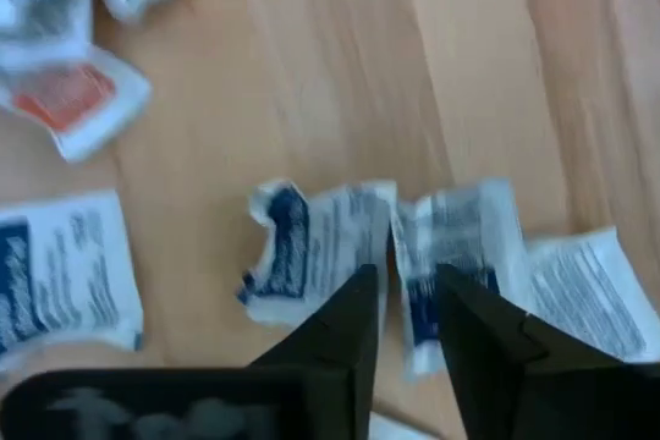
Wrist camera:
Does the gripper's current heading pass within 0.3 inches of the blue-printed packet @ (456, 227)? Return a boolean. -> false
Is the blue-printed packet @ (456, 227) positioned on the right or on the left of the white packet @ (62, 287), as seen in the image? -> right
